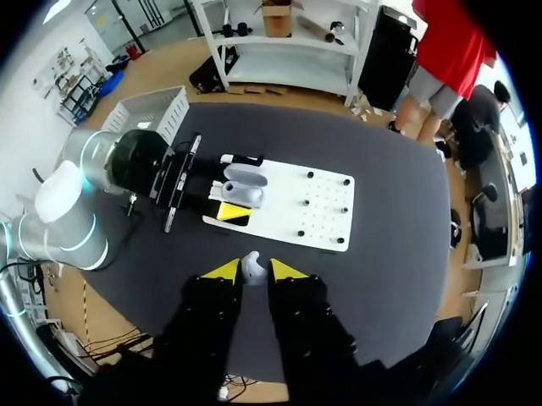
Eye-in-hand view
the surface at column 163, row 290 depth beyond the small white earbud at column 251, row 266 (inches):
9.0
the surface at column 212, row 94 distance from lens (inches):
59.6
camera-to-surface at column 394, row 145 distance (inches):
14.5
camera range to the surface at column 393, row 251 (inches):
11.7
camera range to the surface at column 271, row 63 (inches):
53.3
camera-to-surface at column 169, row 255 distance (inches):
13.6
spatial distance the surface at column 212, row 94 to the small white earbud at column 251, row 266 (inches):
71.9
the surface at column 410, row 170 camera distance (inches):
13.5
